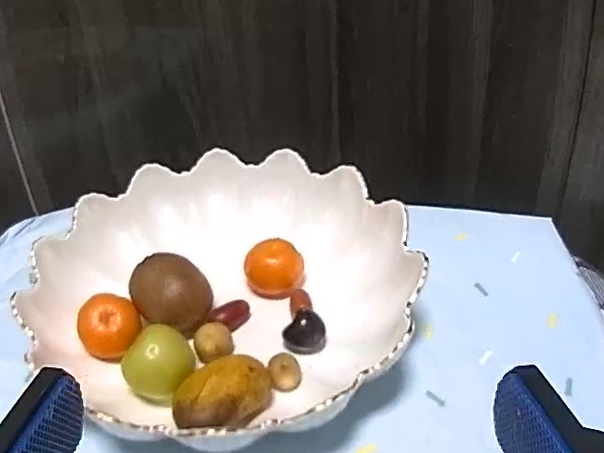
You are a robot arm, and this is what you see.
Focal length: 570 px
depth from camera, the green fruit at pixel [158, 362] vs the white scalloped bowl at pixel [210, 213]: closer
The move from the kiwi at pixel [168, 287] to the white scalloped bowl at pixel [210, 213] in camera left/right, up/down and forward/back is 1 inch to the right, 2 inches up and 4 inches forward.
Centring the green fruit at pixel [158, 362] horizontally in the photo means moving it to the right.
